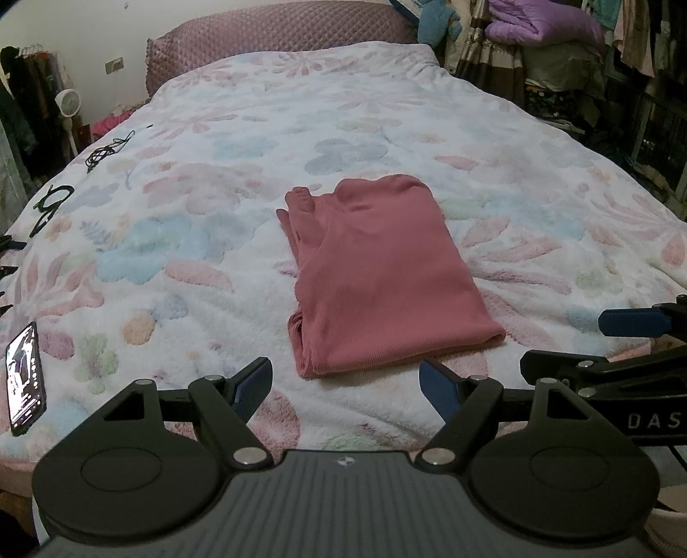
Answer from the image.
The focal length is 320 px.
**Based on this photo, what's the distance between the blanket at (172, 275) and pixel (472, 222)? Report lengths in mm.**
~383 mm

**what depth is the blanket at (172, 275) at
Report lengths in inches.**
It's about 12.2 in away.

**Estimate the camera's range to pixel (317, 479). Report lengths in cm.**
The camera is 5.5 cm from pixel (317, 479).

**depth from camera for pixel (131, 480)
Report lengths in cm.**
Approximately 4.4 cm.

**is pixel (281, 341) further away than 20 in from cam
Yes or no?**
No

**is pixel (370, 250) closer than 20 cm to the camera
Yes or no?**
No

